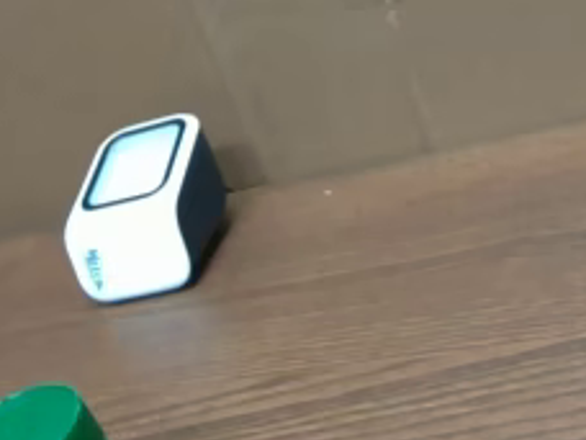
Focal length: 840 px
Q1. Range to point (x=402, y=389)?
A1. 0.409 m

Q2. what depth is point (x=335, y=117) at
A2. 0.665 m

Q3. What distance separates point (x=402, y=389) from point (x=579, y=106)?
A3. 0.294 m

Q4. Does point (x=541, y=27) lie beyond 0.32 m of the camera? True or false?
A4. true

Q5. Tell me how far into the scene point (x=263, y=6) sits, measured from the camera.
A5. 0.635 m

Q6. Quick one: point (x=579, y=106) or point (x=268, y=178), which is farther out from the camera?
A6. point (x=268, y=178)

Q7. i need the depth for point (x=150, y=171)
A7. 0.613 m

